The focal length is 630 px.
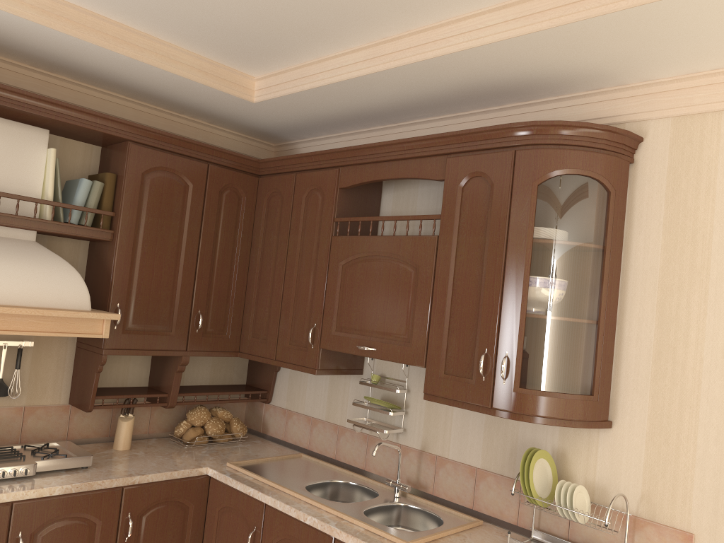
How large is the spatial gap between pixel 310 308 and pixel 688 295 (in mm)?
1553

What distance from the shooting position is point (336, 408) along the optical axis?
312cm

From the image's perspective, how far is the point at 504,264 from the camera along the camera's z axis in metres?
2.20

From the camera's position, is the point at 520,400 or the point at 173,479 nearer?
the point at 520,400

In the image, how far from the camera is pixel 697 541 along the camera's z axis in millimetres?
1952

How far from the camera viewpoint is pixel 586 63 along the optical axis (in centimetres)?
208

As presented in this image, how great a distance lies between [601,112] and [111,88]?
2.15 m

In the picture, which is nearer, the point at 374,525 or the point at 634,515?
the point at 634,515

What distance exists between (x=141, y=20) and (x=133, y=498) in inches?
73.7

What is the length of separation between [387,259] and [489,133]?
25.9 inches

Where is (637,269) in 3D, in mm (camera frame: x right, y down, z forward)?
(954, -9, 2173)

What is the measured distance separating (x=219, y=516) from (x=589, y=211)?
1.97 m

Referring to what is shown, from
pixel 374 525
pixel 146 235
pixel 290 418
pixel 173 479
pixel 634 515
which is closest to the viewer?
pixel 634 515

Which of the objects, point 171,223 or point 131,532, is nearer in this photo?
point 131,532

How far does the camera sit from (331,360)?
287 cm

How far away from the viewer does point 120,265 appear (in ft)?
9.07

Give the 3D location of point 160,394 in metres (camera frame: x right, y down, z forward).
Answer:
(-0.97, 0.59, 3.02)

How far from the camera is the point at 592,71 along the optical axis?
84.5 inches

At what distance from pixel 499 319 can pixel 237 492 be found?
1.33 meters

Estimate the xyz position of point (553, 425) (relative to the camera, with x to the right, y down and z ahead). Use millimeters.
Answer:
(711, 572, 2321)

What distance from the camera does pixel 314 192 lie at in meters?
2.96

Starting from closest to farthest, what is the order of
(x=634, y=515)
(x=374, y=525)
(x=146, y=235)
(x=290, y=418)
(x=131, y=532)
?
(x=634, y=515)
(x=374, y=525)
(x=131, y=532)
(x=146, y=235)
(x=290, y=418)

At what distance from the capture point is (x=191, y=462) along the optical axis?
9.29 feet
